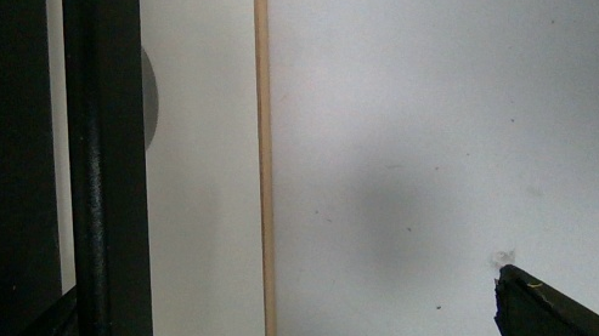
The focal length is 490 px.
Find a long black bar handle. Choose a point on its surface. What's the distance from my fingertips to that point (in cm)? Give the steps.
Where the fingertips would meet: pixel (285, 272), depth: about 10.2 cm
Long black bar handle: pixel (103, 177), depth: about 8.2 cm
Ahead = object depth - fingertip depth = 8.2 - 10.2 = -2.0 cm
Right of the fingertips: about -3.2 cm
Down from the fingertips: about -2.0 cm
Straight-line distance = sqrt(ahead^2 + right^2 + down^2) = sqrt((-2.0)^2 + (-3.2)^2 + (-2.0)^2) = 4.3 cm
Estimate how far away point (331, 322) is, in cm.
23.0
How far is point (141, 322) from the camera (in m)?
0.091
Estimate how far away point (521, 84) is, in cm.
19.0
